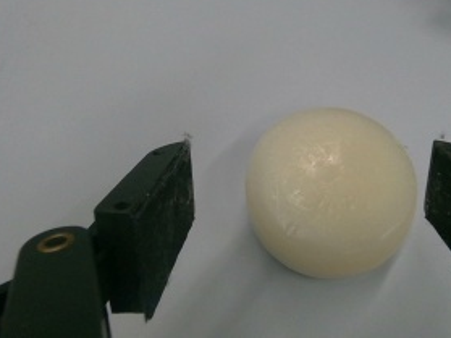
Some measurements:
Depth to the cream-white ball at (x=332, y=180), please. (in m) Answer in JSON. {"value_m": 0.126}
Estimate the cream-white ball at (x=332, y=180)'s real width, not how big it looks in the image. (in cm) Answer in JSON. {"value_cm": 6.2}
